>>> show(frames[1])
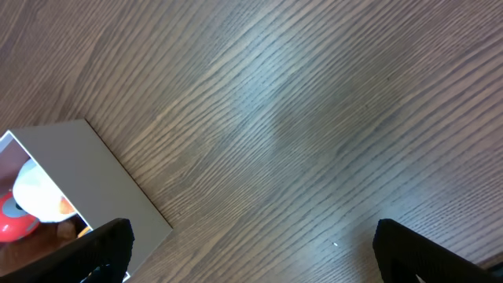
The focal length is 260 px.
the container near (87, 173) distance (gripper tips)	10.5 in
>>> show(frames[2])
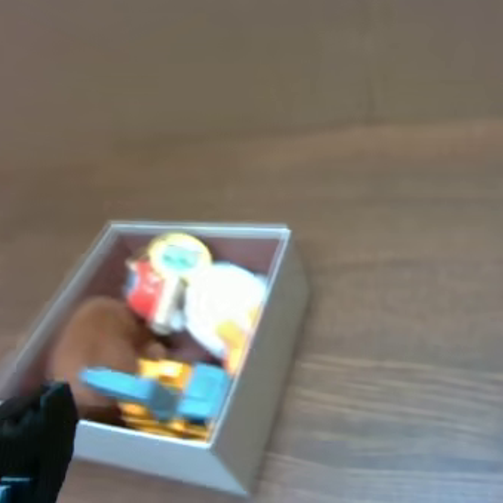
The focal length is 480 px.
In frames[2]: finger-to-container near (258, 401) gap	11.0 in
